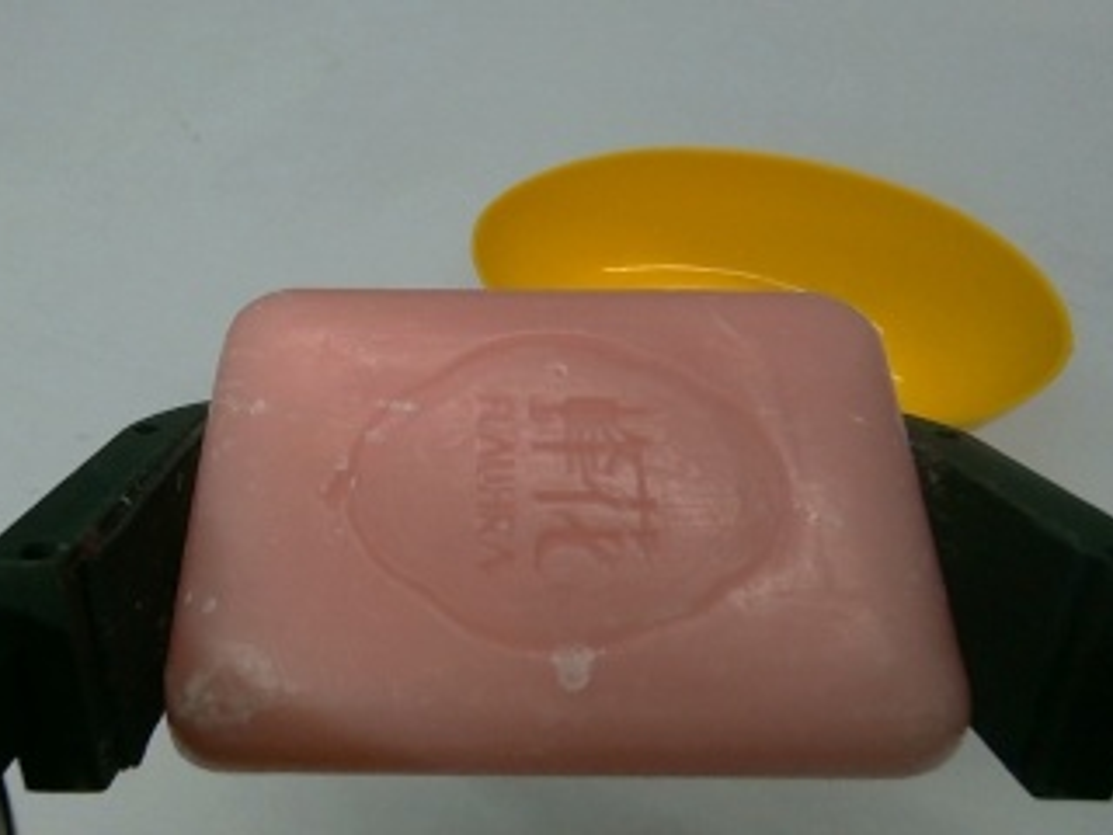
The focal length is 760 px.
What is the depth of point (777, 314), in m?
0.086
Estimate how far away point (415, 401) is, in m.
0.081
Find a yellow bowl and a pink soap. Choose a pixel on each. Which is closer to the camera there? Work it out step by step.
Yellow bowl: pixel (850, 262), depth ≈ 18.4 cm
Pink soap: pixel (565, 523), depth ≈ 7.5 cm
Depths: 7.5 < 18.4
Closer: pink soap
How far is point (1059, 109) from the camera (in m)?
0.248
